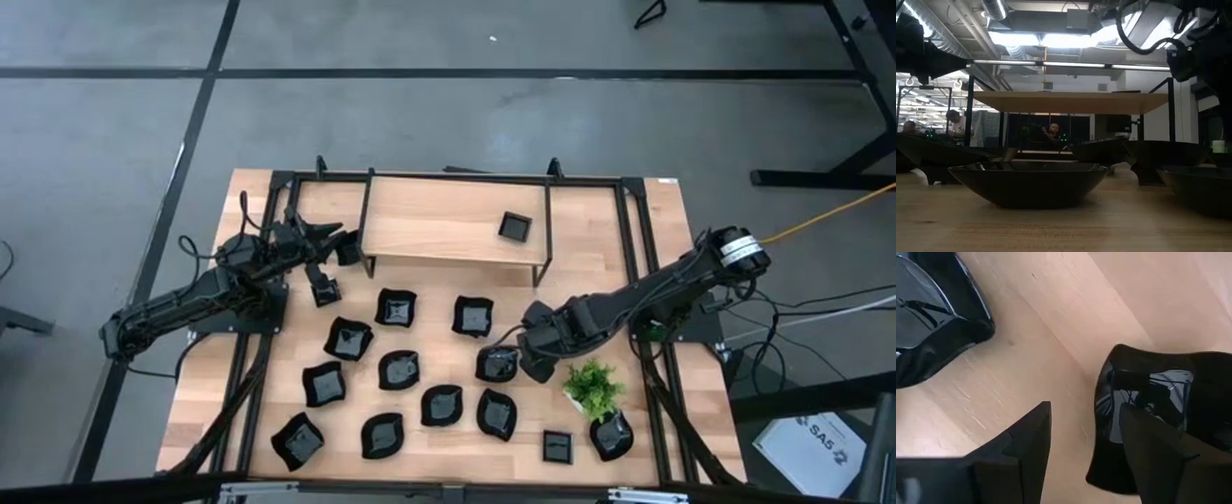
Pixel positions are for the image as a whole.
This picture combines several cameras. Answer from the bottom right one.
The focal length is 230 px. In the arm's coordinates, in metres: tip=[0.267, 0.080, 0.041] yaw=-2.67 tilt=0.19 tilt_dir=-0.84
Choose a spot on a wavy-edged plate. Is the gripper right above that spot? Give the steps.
Wavy-edged plate: pixel (1193, 400)
Going straight down, the gripper lands at: (1085, 392)
Offset right in the picture ≈ 0.058 m
Offset up in the picture ≈ 0.004 m
Picture right, in the arm's axes = (cos(yaw), sin(yaw)) = (cos(-2.67), sin(-2.67)) = (-0.891, -0.454)
Picture up, in the arm's axes = (-sin(yaw), cos(yaw)) = (0.454, -0.891)
Move = offset right * picture right + offset up * picture up = 0.058 * (-0.891, -0.454) + 0.004 * (0.454, -0.891) = (-0.050, -0.030) m
Target = tip + move = (0.267, 0.080) + (-0.050, -0.030) = (0.217, 0.050) m
Distance to move = sqrt((-0.050)^2 + (-0.030)^2) = 0.058 m
Lined up (within 0.02 m)? 0.058 >= 0.02, so no
